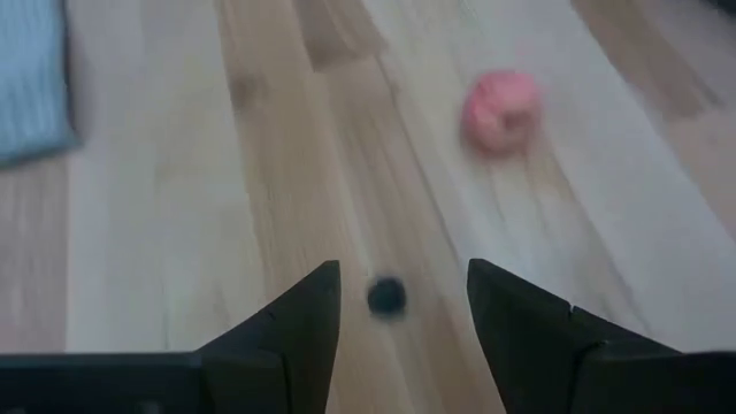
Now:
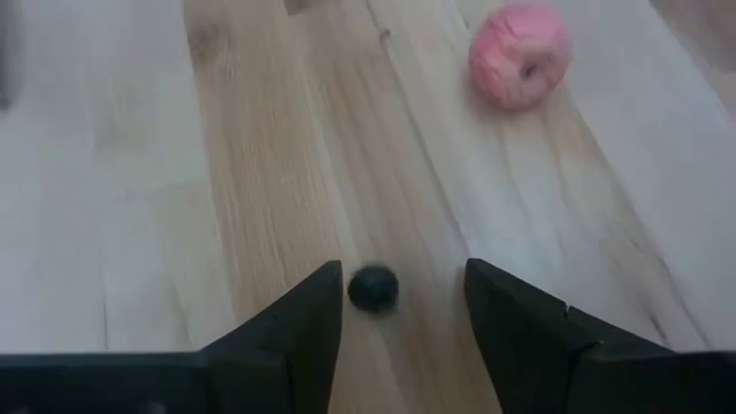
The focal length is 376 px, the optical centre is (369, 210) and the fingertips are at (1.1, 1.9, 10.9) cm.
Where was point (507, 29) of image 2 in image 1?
[491, 90]
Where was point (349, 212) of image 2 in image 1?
[363, 230]
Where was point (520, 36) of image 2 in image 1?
[501, 96]
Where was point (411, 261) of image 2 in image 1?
[415, 272]
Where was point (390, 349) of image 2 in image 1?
[399, 348]
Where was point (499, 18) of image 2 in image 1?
[485, 81]
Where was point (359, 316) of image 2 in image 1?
[373, 320]
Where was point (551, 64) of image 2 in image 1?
[526, 119]
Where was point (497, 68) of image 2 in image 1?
[484, 120]
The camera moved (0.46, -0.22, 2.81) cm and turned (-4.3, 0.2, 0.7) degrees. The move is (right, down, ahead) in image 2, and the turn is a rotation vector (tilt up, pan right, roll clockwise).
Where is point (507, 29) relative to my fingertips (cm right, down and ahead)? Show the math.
In image 1: (491, 90)
Lens distortion: small
Without the rotation = (491, 90) rotated by (4.3, -0.2, -0.7) degrees = (491, 57)
Disparity in y = 57 - 29 = 28 px
Pixels from centre = 57 - 210 = -153 px
Depth = (focal length * move down - pixels from centre * move ahead) / disparity = (376 * (-0.22) - (-153) * 2.81) / 28 = (-82.72 - (-429.93)) / 28 = 347.21 / 28 = 12.4 cm
Right of the camera = (x - centre x) * depth / focal length = (507 - 369) * 12.4 / 376 = 4.6 cm
Down from the camera = (y - centre y) * depth / focal length = (29 - 210) * 12.4 / 376 = -6.0 cm
Offset = (right, down, depth) - fingertips = (4.6, -6.0, 12.4) - (1.1, 1.9, 10.9) = (3.5, -7.9, 1.5) cm
Is that point where the fingertips would close? no
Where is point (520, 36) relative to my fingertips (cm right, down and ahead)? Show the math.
In image 1: (501, 96)
Lens distortion: small
Without the rotation = (501, 96) rotated by (4.3, -0.2, -0.7) degrees = (501, 63)
Disparity in y = 63 - 36 = 27 px
Pixels from centre = 63 - 210 = -147 px
Depth = (focal length * move down - pixels from centre * move ahead) / disparity = (376 * (-0.22) - (-147) * 2.81) / 27 = (-82.72 - (-413.07)) / 27 = 330.35 / 27 = 12.2 cm
Right of the camera = (x - centre x) * depth / focal length = (520 - 369) * 12.2 / 376 = 4.9 cm
Down from the camera = (y - centre y) * depth / focal length = (36 - 210) * 12.2 / 376 = -5.6 cm
Offset = (right, down, depth) - fingertips = (4.9, -5.6, 12.2) - (1.1, 1.9, 10.9) = (3.8, -7.5, 1.3) cm
Is that point where the fingertips would close? no
